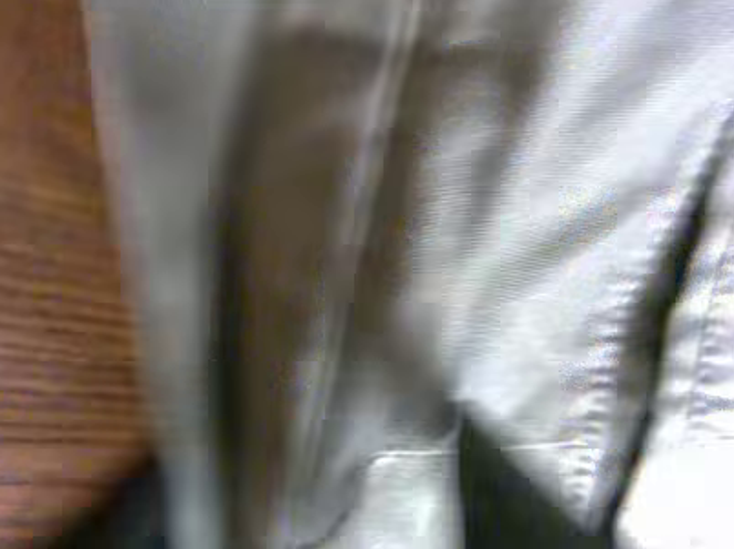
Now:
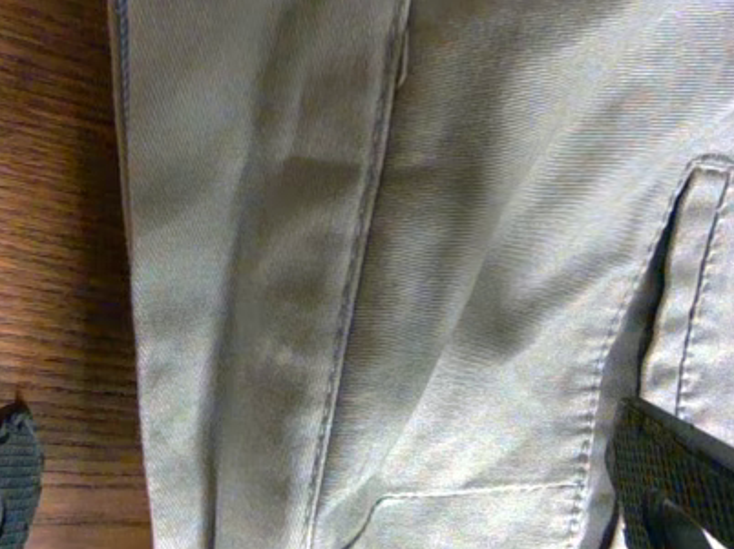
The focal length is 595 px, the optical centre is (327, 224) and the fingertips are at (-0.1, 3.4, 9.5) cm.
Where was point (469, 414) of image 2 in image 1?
[481, 363]
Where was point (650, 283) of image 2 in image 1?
[685, 222]
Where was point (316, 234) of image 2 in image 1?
[330, 131]
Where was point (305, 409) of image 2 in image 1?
[310, 354]
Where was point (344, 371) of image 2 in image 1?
[357, 307]
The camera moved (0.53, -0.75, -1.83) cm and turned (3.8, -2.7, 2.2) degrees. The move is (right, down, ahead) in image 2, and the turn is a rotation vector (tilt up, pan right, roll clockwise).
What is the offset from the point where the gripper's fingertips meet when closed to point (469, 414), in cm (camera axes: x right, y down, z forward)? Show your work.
Match in image 1: (481, 363)
Lens distortion: small
With the camera's turn undone = (481, 363) rotated by (-3.8, 2.7, -2.2) degrees = (521, 401)
Shift in x = 521 - 469 = 52 px
Pixels from centre = 521 - 327 = 194 px
Depth = (focal length * move right - pixels from centre * move ahead) / shift = (595 * 0.53 - 194 * (-1.83)) / 52 = (315.35 - (-355.02)) / 52 = 670.37 / 52 = 12.9 cm
Right of the camera = (x - centre x) * depth / focal length = (469 - 327) * 12.9 / 595 = 3.1 cm
Down from the camera = (y - centre y) * depth / focal length = (414 - 224) * 12.9 / 595 = 4.1 cm
From the fingertips = (right, down, depth) - fingertips = (3.1, 4.1, 12.9) - (-0.1, 3.4, 9.5) = (3.2, 0.7, 3.4) cm
Between the fingers? no
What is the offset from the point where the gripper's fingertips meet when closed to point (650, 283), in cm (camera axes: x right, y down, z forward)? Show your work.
Match in image 1: (685, 222)
Lens distortion: small
With the camera's turn undone = (685, 222) rotated by (-3.8, 2.7, -2.2) degrees = (725, 247)
Shift in x = 725 - 650 = 75 px
Pixels from centre = 725 - 327 = 398 px
Depth = (focal length * move right - pixels from centre * move ahead) / shift = (595 * 0.53 - 398 * (-1.83)) / 75 = (315.35 - (-728.34)) / 75 = 1043.69 / 75 = 13.9 cm
Right of the camera = (x - centre x) * depth / focal length = (650 - 327) * 13.9 / 595 = 7.5 cm
Down from the camera = (y - centre y) * depth / focal length = (283 - 224) * 13.9 / 595 = 1.4 cm
From the fingertips = (right, down, depth) - fingertips = (7.5, 1.4, 13.9) - (-0.1, 3.4, 9.5) = (7.6, -2.0, 4.4) cm
Between the fingers? no
